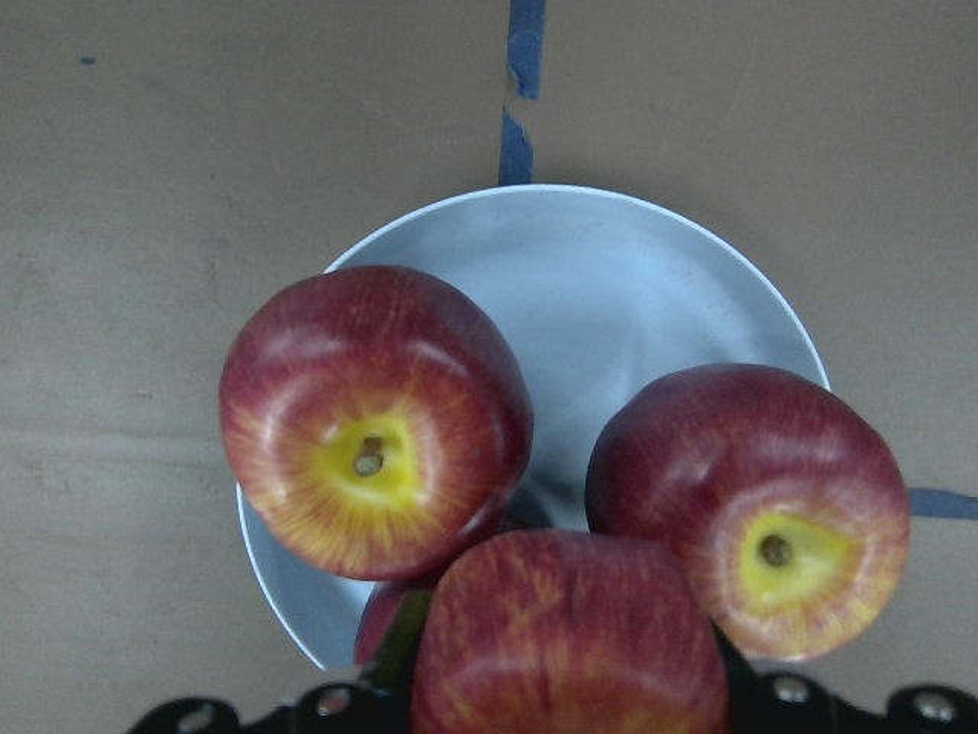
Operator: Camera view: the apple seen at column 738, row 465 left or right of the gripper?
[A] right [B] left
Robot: A
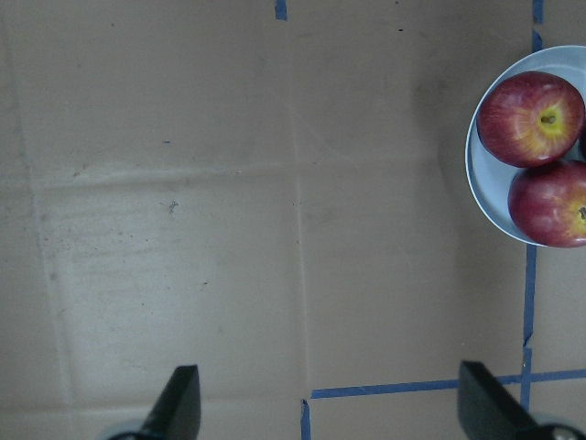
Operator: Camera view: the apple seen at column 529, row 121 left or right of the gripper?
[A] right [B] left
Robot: A
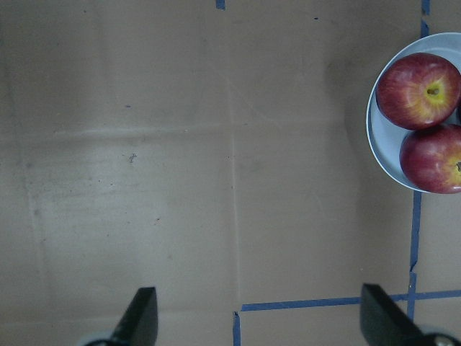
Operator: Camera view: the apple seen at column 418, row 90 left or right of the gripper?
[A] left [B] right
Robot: B
